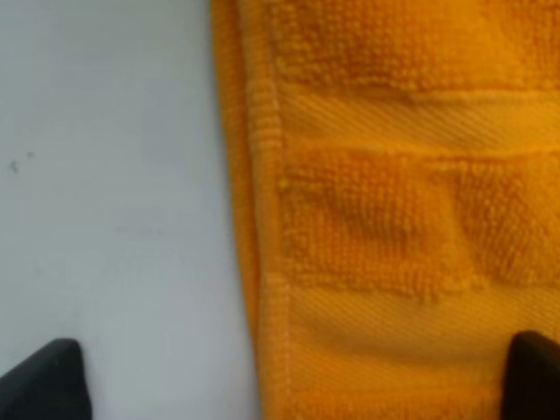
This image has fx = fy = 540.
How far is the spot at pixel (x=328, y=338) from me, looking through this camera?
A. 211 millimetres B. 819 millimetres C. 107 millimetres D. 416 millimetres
C
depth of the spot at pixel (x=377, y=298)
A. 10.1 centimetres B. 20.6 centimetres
A
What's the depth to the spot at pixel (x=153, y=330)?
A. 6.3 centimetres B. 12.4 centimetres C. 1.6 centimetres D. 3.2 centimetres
B
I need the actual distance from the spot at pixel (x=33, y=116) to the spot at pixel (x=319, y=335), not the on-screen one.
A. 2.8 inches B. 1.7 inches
A
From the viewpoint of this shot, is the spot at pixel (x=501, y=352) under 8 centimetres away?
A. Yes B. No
B
